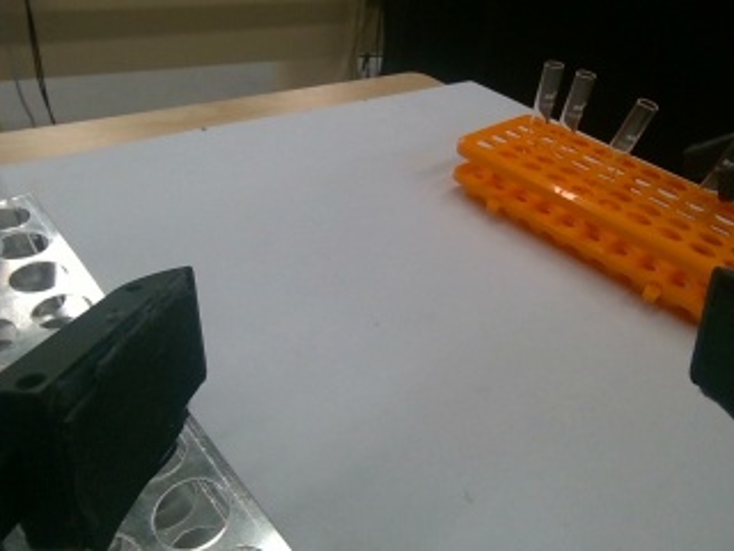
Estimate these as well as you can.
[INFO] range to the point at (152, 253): 326 millimeters.
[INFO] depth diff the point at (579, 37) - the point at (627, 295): 772 millimeters.
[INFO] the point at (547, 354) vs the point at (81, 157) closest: The point at (547, 354).
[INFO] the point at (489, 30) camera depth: 1336 millimeters.
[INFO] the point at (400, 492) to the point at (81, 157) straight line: 361 millimeters.
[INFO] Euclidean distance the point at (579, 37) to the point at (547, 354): 1090 millimeters.
